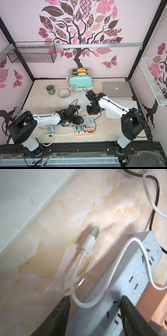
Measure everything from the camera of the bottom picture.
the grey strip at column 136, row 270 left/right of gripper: right
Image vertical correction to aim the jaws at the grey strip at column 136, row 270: up
